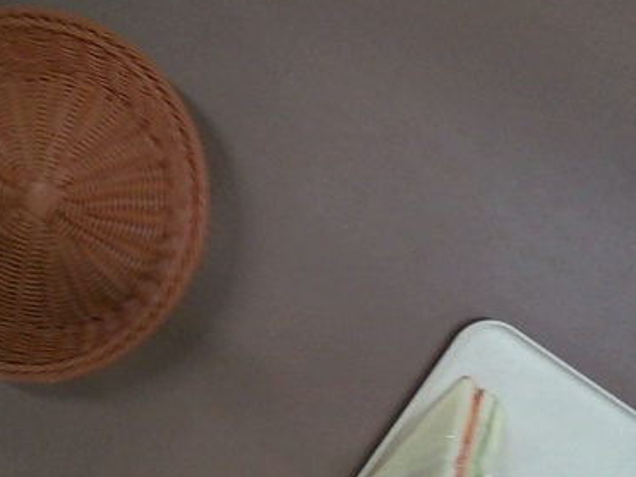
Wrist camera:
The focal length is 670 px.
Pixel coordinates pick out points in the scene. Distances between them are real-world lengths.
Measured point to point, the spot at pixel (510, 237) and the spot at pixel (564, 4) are 20.0 cm apart.
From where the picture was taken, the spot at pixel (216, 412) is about 57.7 cm away.
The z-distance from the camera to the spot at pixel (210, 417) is 57.7 cm.
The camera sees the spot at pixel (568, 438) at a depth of 56.3 cm.
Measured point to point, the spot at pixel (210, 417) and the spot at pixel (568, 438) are 31.2 cm apart.
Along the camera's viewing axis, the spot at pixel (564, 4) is 56.4 cm out.
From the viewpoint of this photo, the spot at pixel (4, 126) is 56.8 cm away.
